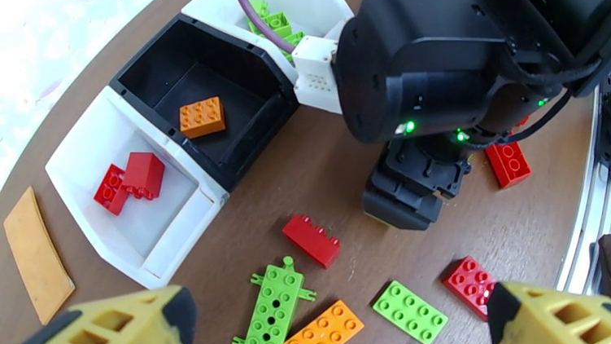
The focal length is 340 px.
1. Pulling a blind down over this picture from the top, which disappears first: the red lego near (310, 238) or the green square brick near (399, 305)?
the red lego
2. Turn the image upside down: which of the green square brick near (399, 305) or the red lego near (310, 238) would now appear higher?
the green square brick
